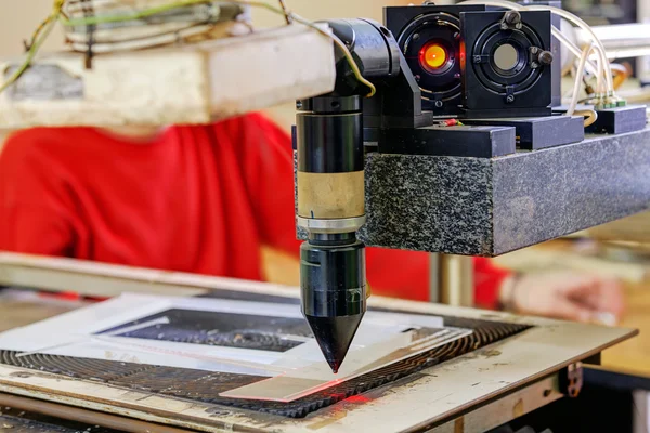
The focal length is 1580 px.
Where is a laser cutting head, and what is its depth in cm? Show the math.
Pixel: (338, 188)
Opposite edges: (332, 367), (354, 20)
Apparent size = sqrt((354 - 332)^2 + (367 - 20)^2) = 348 px
Physical size: about 30.9 cm
Distance = focal length * physical size / apparent size = 1580 * 30.9 / 348 = 140.3 cm
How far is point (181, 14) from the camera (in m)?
1.234
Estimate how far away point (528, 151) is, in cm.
145.4
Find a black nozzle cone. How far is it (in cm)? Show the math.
Pixel: (335, 336)
Opposite edges: (334, 372), (335, 316)
Apparent size = sqrt((335 - 334)^2 + (372 - 316)^2) = 56 px
Physical size: about 5.2 cm
Distance = focal length * physical size / apparent size = 1580 * 5.2 / 56 = 146.7 cm
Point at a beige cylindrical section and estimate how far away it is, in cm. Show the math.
Pixel: (330, 195)
Opposite edges: (298, 195), (364, 194)
Apparent size = sqrt((364 - 298)^2 + (195 - 194)^2) = 66 px
Physical size: about 5.8 cm
Distance = focal length * physical size / apparent size = 1580 * 5.8 / 66 = 138.8 cm
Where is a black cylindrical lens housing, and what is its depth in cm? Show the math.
Pixel: (333, 279)
Opposite edges: (330, 246), (335, 315)
Apparent size = sqrt((335 - 330)^2 + (315 - 246)^2) = 69 px
Physical size: about 6.2 cm
Distance = focal length * physical size / apparent size = 1580 * 6.2 / 69 = 142.0 cm
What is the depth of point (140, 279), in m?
2.055
